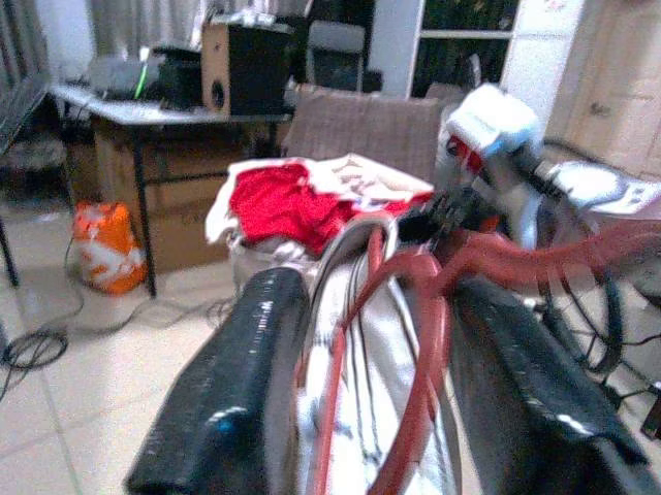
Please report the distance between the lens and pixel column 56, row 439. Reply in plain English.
Its depth is about 101.9 cm.
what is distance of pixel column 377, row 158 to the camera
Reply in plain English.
The camera is 102.9 cm from pixel column 377, row 158.
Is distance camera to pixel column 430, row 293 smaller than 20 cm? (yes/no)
yes
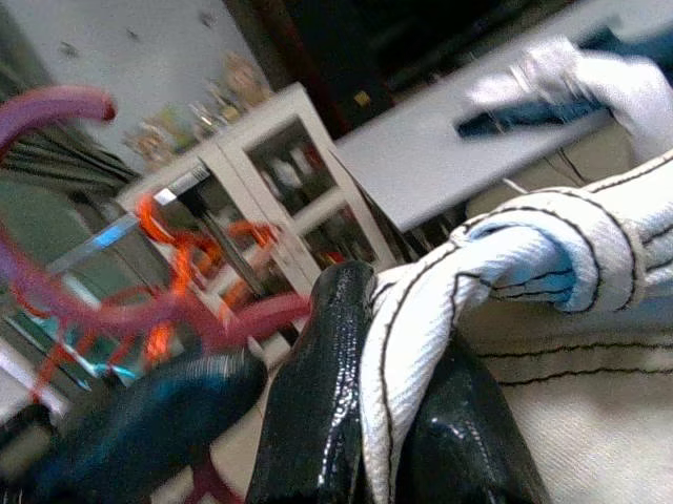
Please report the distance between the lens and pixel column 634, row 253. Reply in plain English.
Its depth is about 6.5 cm.
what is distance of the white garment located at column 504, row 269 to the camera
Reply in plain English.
The camera is 6.3 cm from the white garment located at column 504, row 269.
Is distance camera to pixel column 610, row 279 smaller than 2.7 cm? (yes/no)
no
